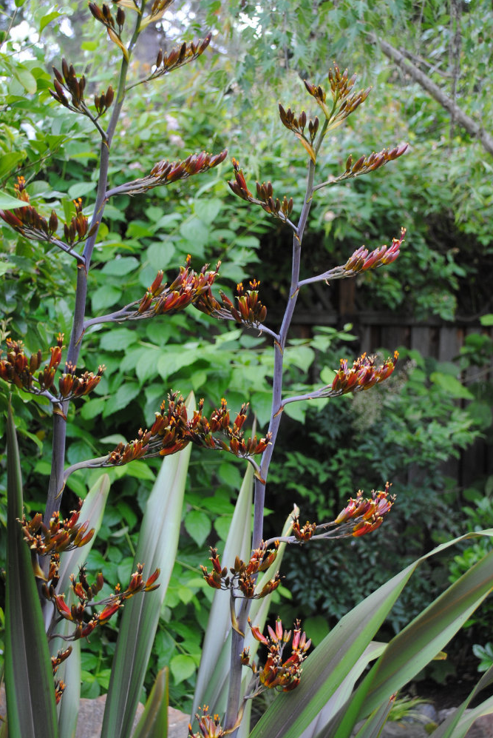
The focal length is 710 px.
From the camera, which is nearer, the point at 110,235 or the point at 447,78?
the point at 110,235

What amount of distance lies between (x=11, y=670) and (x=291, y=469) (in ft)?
8.18

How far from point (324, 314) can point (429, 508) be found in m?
1.21

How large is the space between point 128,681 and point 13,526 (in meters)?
0.36

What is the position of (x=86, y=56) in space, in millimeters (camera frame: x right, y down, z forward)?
(-931, -1805, 4195)

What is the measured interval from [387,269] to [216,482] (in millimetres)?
1576

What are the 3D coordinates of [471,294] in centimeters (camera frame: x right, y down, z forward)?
(140, -46, 447)

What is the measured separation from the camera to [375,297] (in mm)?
4058

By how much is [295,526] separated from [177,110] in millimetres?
2744

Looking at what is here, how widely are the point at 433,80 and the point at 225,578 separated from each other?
12.9 feet

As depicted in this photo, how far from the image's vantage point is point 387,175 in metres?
3.76

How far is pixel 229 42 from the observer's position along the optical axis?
2.62m

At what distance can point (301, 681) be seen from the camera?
2.92 feet

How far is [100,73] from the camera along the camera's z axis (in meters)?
2.93

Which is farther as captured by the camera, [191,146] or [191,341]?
[191,146]

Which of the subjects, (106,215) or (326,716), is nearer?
(326,716)

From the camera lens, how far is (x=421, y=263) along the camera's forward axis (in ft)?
12.8

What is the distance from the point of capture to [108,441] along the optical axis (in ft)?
7.27

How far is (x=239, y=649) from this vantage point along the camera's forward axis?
0.91 m

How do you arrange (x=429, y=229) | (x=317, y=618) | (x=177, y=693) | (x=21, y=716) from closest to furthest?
1. (x=21, y=716)
2. (x=177, y=693)
3. (x=317, y=618)
4. (x=429, y=229)

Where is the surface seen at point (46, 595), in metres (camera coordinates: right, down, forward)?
(-0.25, 0.28, 0.88)

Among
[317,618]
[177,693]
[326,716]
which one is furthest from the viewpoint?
[317,618]

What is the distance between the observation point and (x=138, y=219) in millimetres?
3068
